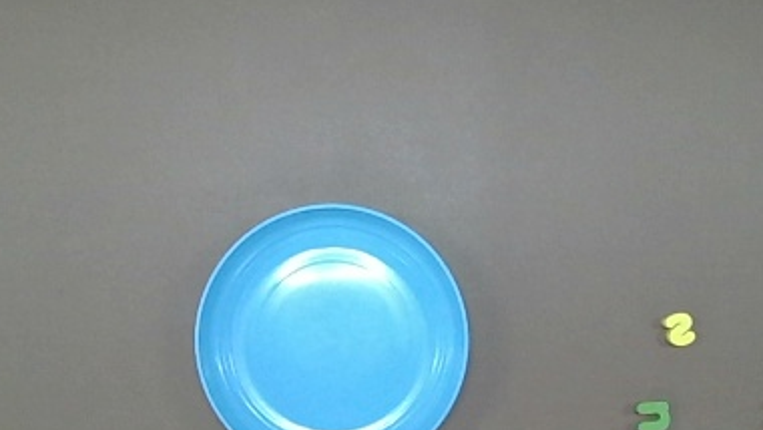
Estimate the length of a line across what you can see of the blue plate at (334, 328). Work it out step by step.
True size ~ 19.7 cm
Edges: (195, 340), (466, 340)
Apparent size = 466 - 195 = 271 px
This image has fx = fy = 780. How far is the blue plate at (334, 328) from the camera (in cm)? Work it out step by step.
Depth = focal length * true size / apparent size = 780 * 19.7 / 271 = 56.7 cm
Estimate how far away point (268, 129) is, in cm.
58.5
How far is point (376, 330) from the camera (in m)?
0.580
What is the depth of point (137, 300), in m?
0.588
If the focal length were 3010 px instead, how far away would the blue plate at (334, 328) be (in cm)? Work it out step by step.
Depth = focal length * true size / apparent size = 3010 * 19.7 / 271 = 218.8 cm
